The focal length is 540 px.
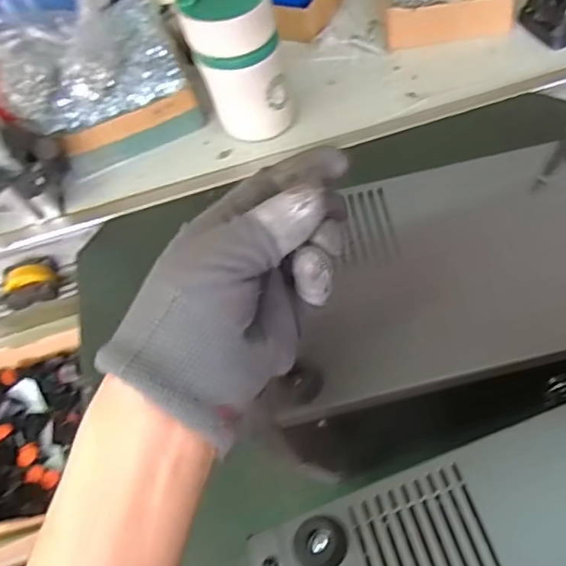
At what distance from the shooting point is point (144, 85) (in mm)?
686

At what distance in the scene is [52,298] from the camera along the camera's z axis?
2.228 feet

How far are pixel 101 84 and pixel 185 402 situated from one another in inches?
21.78

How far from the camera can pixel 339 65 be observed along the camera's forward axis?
0.748 meters

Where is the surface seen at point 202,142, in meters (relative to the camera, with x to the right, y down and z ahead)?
(-0.091, -0.172, 0.711)

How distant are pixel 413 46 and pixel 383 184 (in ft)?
1.463

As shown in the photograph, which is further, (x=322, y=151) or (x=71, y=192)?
(x=71, y=192)

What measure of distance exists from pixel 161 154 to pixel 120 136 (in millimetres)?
48

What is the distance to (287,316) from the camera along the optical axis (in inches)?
10.09

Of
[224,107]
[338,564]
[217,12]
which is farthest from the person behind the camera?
[224,107]

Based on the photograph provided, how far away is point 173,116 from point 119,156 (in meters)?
0.080

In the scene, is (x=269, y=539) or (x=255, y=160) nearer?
(x=269, y=539)

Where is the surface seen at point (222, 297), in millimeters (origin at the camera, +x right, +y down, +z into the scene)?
(-21, 6, 220)

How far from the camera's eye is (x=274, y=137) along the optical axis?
68.7cm

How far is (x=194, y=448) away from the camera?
0.229m

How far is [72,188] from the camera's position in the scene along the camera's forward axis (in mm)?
700

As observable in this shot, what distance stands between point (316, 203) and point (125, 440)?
0.121 metres

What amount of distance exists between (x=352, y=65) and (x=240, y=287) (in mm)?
606

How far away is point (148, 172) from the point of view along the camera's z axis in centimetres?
71.8

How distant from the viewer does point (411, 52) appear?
0.725 m

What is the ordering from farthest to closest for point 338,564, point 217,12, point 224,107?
point 224,107 → point 217,12 → point 338,564

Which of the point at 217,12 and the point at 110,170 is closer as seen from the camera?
the point at 217,12

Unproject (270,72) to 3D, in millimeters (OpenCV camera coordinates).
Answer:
(-7, -235, 633)
